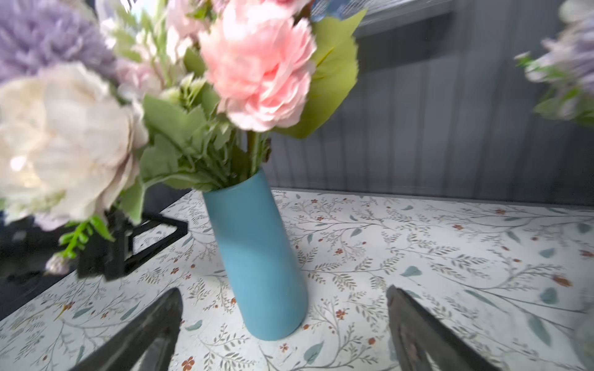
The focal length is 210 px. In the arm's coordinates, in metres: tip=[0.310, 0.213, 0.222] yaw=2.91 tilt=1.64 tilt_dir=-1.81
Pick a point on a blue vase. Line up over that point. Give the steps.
Blue vase: pixel (257, 257)
Spot straight below the gripper: below the image
Offset right in the image ~ -0.045 m
Offset up in the image ~ 0.121 m
Image right, in the arm's axes = (cos(yaw), sin(yaw)) = (cos(2.91), sin(2.91)) = (-0.973, 0.230)
Image up, in the arm's axes = (-sin(yaw), cos(yaw)) = (-0.230, -0.973)
Move = offset right * image right + offset up * image up = -0.045 * (-0.973, 0.230) + 0.121 * (-0.230, -0.973) = (0.016, -0.128) m
New position = tip + move = (0.310, 0.213) + (0.016, -0.128) = (0.326, 0.085) m
Length of the move = sqrt(0.016**2 + (-0.128)**2) = 0.129 m
Lined up before the move (within 0.02 m)? 0.129 >= 0.02, so no
